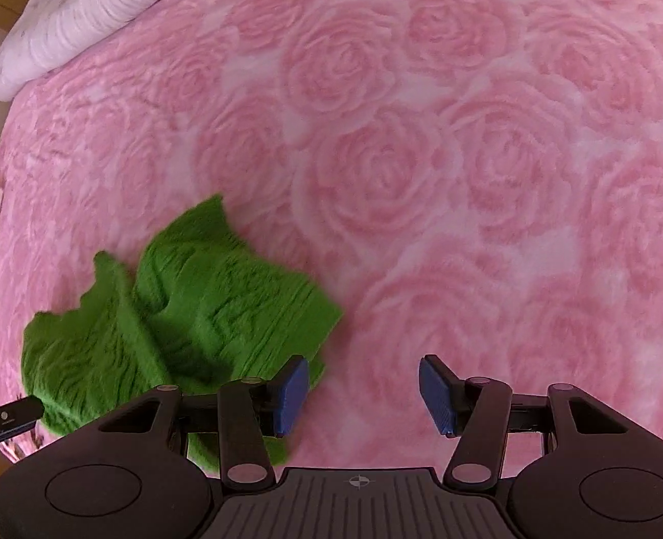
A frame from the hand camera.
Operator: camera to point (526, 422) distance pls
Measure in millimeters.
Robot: Point (526, 422) has a depth from the camera of 81 mm.
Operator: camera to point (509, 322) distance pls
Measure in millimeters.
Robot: Point (509, 322) has a depth from the camera of 228 mm.
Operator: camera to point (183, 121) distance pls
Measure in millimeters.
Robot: Point (183, 121) has a depth from the camera of 383 mm.
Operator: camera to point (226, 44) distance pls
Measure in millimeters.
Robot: Point (226, 44) has a depth from the camera of 373 mm.
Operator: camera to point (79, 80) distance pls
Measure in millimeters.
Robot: Point (79, 80) has a depth from the camera of 533 mm.
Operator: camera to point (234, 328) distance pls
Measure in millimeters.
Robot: Point (234, 328) has a depth from the camera of 242 mm.
